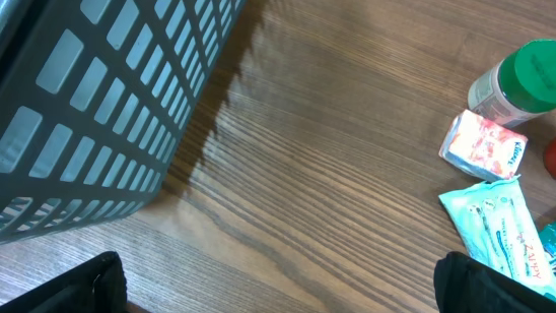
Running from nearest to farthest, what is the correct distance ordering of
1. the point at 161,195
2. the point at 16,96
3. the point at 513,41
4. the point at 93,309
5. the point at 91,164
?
the point at 93,309 → the point at 16,96 → the point at 91,164 → the point at 161,195 → the point at 513,41

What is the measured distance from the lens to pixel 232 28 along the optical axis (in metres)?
0.409

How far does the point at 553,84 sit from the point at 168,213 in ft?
1.303

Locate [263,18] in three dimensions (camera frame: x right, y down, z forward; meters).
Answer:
(-0.018, -0.173, 0.411)

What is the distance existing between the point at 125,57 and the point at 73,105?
4.2cm

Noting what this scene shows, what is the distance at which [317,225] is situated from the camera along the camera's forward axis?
35.3 centimetres

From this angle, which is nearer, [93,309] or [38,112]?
[93,309]

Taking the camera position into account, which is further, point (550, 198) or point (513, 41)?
point (513, 41)

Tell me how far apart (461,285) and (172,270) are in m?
0.316

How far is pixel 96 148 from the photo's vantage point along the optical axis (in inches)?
7.57

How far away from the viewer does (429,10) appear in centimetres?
40.9

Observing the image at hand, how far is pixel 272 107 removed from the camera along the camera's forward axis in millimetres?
385

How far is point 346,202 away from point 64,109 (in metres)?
0.279

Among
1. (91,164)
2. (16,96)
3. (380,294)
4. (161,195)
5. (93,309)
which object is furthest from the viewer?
(161,195)

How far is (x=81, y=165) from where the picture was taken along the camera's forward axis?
0.601 ft

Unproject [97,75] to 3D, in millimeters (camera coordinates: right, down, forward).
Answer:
(-89, -40, 164)

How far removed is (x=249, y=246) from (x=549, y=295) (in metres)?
0.298

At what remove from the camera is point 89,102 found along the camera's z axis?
0.167 m

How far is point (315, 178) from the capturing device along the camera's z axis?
364 millimetres

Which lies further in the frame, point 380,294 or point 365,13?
point 365,13

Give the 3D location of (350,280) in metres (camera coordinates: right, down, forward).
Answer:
(0.075, 0.129, 0.340)

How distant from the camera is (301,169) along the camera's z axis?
1.205ft

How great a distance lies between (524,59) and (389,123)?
0.138 metres
